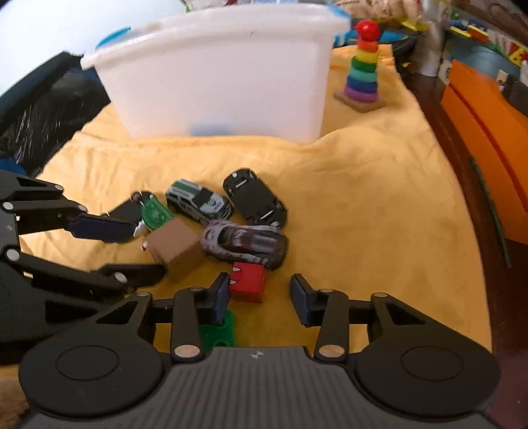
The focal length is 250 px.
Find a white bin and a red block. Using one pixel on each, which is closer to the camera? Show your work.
White bin: pixel (214, 82), depth ~ 19.5 cm
Red block: pixel (247, 282), depth ~ 14.7 cm
Comparison: 14.7 < 19.5
Answer: red block
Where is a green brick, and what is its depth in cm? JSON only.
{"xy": [219, 332], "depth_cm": 12.3}
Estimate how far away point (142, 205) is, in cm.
19.8
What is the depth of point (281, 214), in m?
0.183
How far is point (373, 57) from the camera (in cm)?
24.3
